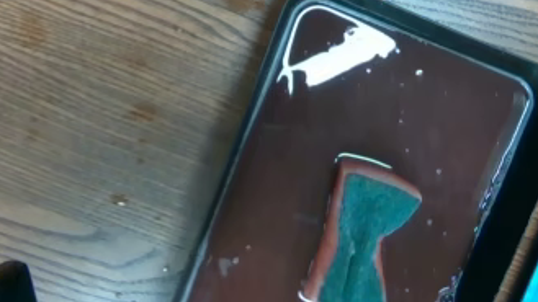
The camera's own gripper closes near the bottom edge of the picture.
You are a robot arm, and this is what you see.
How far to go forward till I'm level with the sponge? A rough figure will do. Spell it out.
twenty centimetres
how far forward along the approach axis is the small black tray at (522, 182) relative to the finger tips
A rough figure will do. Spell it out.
twenty-one centimetres
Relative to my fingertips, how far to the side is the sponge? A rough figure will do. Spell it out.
right by five centimetres
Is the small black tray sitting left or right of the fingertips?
right
